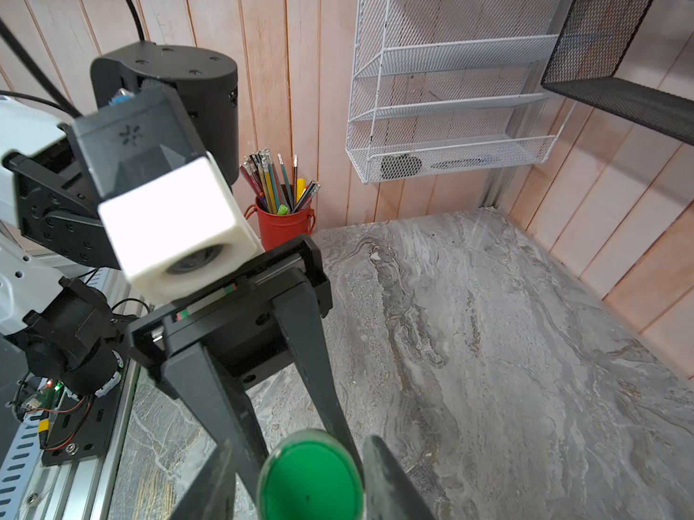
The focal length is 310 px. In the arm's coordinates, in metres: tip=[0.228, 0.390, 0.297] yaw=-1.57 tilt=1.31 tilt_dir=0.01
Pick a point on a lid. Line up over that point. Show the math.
Lid: pixel (312, 495)
Going straight down, the gripper lands at: (304, 455)
Error right in the image ≈ 0.002 m
Error up in the image ≈ -0.009 m
Image right, in the arm's axes = (cos(yaw), sin(yaw)) = (cos(-1.57), sin(-1.57)) = (0.001, -1.000)
Image up, in the arm's axes = (-sin(yaw), cos(yaw)) = (1.000, 0.001)
Move = error right * image right + error up * image up = 0.002 * (0.001, -1.000) + (-0.009) * (1.000, 0.001) = (-0.009, -0.002) m
New position = tip + move = (0.228, 0.390) + (-0.009, -0.002) = (0.219, 0.388) m
Distance to move = sqrt((-0.009)^2 + (-0.002)^2) = 0.009 m
Lined up before moving (within 0.02 m)? 0.009 < 0.02, so yes
